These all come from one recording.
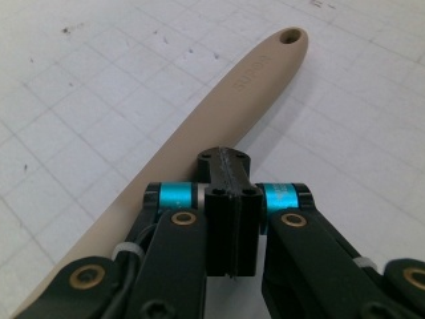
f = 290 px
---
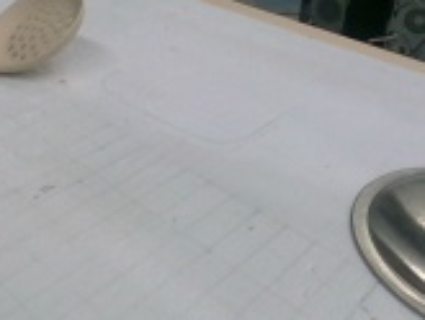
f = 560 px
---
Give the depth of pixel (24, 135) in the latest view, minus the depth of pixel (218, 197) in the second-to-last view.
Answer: 32.0 cm.
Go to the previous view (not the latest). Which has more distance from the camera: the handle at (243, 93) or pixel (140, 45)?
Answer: Pixel (140, 45).
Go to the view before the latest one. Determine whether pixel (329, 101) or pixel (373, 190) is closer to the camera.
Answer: Pixel (373, 190).
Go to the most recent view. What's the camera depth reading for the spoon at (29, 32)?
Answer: 48.9 cm.
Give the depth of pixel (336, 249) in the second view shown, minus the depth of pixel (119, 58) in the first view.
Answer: 17.4 cm.
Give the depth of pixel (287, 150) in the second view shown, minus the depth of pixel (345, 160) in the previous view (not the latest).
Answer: 27.9 cm.
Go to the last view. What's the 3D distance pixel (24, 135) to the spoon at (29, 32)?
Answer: 14.1 cm.
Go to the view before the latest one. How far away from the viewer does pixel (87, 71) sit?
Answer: 14.5 cm.
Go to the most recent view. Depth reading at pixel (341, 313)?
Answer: 28.6 cm.
